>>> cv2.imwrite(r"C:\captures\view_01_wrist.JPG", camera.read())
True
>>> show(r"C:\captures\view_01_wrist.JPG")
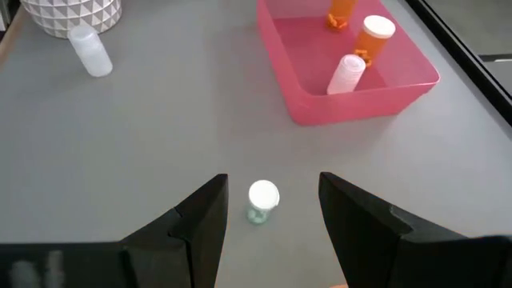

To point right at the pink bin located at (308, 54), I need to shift 0.075 m right and 0.040 m up.
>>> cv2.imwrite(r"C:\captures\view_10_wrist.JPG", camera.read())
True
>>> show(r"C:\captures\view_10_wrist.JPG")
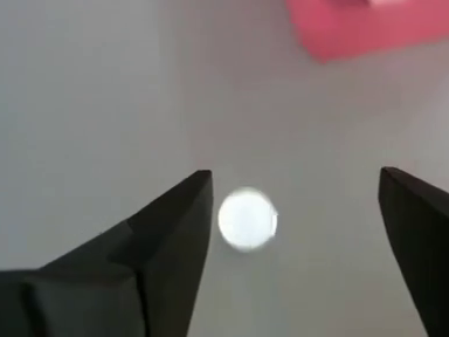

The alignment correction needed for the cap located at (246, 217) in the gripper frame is 0.021 m left and 0.044 m down.
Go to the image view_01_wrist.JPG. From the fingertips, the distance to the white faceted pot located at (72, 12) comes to 0.416 m.
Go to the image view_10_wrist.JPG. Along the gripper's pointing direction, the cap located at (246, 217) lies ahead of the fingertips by 0.050 m.
